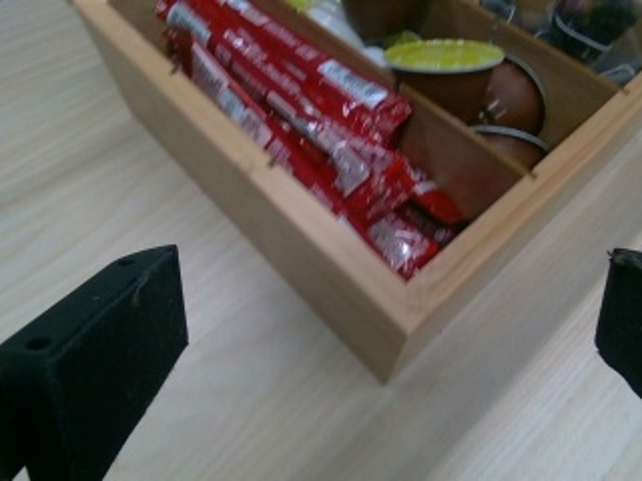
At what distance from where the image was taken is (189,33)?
0.200 metres

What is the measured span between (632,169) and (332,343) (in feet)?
0.696

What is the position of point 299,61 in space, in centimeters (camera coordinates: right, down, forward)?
(-0.9, -8.1, 19.8)

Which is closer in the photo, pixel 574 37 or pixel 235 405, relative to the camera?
pixel 235 405

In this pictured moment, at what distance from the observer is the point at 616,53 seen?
0.224 m

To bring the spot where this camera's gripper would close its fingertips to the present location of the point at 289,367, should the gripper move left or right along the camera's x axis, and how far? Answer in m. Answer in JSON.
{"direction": "left", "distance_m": 0.032}

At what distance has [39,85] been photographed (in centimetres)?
30.8

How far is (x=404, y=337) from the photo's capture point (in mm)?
137

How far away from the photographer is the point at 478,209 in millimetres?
191

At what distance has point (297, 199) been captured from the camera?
158mm

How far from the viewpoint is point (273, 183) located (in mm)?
162

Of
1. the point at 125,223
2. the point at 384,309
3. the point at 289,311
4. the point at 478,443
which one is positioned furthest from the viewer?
the point at 125,223

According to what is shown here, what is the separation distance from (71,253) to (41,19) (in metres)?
0.221

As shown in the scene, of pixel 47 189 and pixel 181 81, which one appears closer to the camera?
pixel 181 81

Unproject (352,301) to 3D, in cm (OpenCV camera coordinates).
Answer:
(1.1, 2.2, 15.7)

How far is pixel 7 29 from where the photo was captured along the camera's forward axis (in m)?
0.341

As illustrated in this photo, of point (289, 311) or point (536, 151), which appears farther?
point (289, 311)

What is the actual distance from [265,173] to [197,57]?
6.8 cm

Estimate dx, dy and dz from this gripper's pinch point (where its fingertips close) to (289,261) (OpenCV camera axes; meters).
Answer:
(-0.031, 0.002, 0.083)

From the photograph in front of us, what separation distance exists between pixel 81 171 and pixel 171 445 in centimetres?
16.9

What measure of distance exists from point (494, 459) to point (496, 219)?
0.105 meters

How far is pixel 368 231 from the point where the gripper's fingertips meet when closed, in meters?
0.064

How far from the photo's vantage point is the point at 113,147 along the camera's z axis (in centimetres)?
27.6

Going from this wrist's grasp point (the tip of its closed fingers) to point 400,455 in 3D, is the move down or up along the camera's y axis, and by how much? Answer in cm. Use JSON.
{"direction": "down", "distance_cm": 8.4}

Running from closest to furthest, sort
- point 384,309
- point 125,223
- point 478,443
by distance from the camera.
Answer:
point 384,309
point 478,443
point 125,223

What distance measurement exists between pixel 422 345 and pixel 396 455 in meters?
0.047

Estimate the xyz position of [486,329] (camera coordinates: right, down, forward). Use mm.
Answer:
(81, 43, 206)
